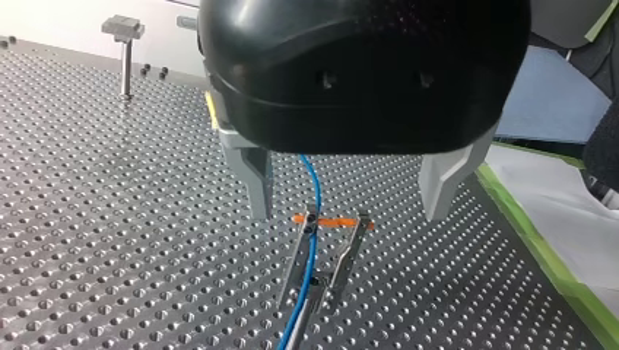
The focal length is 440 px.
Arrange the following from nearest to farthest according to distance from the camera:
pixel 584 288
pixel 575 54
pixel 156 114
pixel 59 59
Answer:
pixel 584 288, pixel 156 114, pixel 59 59, pixel 575 54

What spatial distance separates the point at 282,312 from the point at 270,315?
0.011 m

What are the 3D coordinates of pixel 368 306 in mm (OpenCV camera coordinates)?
(49, 106, 399)

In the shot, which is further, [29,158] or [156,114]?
[156,114]

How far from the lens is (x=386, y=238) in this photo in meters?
0.505

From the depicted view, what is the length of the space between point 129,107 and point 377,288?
1.415 ft

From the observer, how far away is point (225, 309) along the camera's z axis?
1.174 ft

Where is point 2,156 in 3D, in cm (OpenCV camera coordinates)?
(-32.1, -3.3, 45.7)

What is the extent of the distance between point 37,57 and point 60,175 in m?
0.356

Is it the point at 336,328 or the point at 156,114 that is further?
the point at 156,114

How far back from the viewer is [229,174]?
0.538 meters

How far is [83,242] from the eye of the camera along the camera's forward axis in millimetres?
380

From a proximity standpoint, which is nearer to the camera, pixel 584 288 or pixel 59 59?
pixel 584 288

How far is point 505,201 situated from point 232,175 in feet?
1.337

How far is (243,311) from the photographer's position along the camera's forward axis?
0.359m

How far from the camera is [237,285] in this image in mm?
382

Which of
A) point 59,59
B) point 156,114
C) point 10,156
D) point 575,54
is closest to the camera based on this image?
point 10,156

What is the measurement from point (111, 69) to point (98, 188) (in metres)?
0.360

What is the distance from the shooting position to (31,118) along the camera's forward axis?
532mm

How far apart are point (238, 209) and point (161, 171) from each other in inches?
4.12

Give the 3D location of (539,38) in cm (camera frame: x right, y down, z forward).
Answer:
(64.3, -43.0, 127.3)

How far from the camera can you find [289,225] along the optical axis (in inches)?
18.74

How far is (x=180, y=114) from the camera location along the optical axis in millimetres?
646
